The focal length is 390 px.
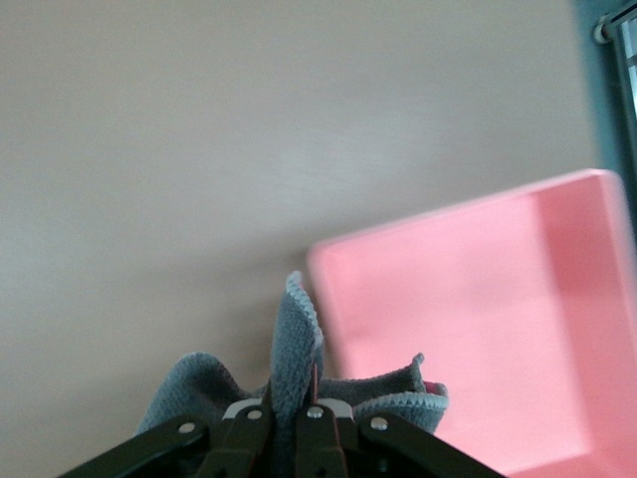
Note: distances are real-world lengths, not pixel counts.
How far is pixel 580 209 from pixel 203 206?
358 mm

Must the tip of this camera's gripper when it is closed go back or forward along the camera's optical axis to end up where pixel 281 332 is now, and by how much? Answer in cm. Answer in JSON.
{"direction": "back", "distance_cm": 2.4}

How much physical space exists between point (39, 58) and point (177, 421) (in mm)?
429

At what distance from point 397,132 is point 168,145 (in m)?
0.232

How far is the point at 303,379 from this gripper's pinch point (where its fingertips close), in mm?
37

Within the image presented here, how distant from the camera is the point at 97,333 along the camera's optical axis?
0.403m

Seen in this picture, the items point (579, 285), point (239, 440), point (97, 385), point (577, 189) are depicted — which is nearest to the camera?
point (239, 440)

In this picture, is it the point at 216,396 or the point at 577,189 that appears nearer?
the point at 216,396

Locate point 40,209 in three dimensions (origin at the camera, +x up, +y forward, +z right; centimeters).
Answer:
(3.2, 39.2, -28.8)

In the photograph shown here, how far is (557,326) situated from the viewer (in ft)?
1.330

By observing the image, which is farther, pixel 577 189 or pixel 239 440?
pixel 577 189

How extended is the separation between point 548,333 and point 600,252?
0.110 m

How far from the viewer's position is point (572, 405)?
41.3cm

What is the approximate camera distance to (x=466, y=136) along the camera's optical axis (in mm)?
389

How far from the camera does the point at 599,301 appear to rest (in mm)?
358

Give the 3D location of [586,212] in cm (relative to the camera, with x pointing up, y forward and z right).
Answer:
(2.5, 33.9, 23.6)

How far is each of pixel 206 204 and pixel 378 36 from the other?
0.241m

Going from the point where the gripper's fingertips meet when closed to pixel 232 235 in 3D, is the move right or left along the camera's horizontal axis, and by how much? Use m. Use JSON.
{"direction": "left", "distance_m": 0.080}

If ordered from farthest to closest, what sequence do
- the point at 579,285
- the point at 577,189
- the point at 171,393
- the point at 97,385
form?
the point at 97,385, the point at 579,285, the point at 577,189, the point at 171,393

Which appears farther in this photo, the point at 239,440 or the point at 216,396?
the point at 216,396

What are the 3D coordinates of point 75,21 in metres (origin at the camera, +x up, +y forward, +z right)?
(0.216, 0.377, -0.243)

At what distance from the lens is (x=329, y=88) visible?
38.4 centimetres

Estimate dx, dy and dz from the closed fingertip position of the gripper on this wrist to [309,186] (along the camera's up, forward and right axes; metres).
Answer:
(0.114, 0.228, -0.001)

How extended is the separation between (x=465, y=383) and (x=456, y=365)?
0.89 inches

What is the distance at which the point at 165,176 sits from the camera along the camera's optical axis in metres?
0.390

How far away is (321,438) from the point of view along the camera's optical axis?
101 mm

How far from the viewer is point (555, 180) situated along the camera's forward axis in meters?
0.392
